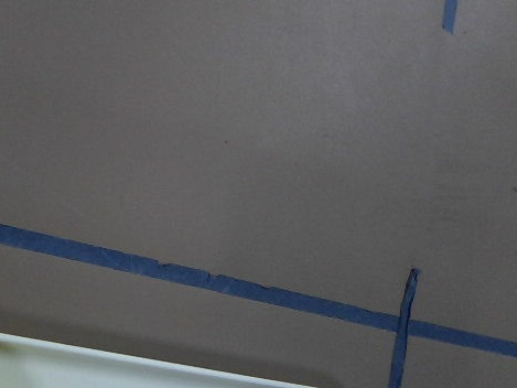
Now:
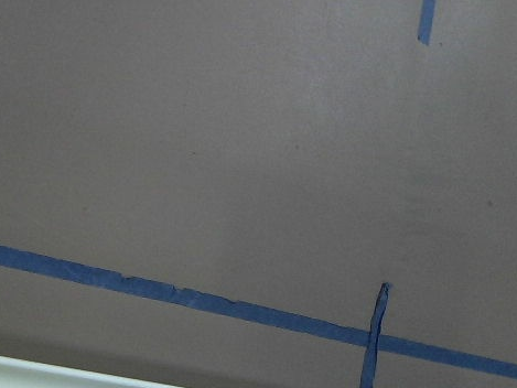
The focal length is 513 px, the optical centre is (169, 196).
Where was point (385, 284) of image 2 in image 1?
[414, 270]
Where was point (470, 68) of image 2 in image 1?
[494, 56]
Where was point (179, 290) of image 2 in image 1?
[214, 276]
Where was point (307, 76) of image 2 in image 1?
[334, 65]
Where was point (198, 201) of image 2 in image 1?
[231, 189]
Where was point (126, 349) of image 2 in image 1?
[163, 334]
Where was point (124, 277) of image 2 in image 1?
[160, 263]
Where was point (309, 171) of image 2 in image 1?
[338, 159]
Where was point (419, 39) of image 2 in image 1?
[443, 27]
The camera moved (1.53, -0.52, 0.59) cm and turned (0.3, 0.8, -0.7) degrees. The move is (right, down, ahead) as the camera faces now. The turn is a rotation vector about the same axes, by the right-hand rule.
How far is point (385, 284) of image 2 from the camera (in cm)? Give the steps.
In image 1: (414, 270)
Lens distortion: small
Corrected for the turn = (414, 270) rotated by (-0.3, -0.8, 0.7) degrees = (405, 275)
Parallax in x = 405 - 385 = 20 px
Pixels from centre = 405 - 169 = 236 px
Depth = (focal length * move right - pixels from centre * move ahead) / parallax = (513 * 1.53 - 236 * 0.59) / 20 = (784.89 - 139.24) / 20 = 645.65 / 20 = 32.3 cm
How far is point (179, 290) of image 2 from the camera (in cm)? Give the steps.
In image 1: (214, 276)
Lens distortion: small
Corrected for the turn = (214, 276) rotated by (-0.3, -0.8, 0.7) degrees = (206, 279)
Parallax in x = 206 - 179 = 27 px
Pixels from centre = 206 - 169 = 37 px
Depth = (focal length * move right - pixels from centre * move ahead) / parallax = (513 * 1.53 - 37 * 0.59) / 27 = (784.89 - 21.83) / 27 = 763.06 / 27 = 28.3 cm
